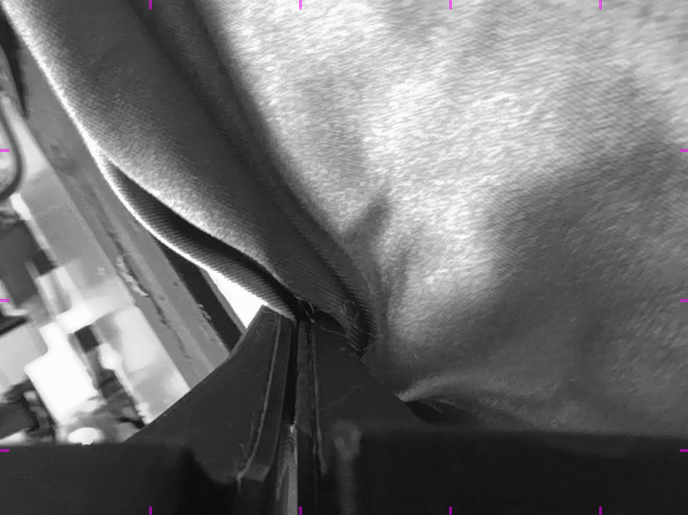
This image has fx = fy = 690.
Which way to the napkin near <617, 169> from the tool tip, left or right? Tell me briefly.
Right, judging by the image.
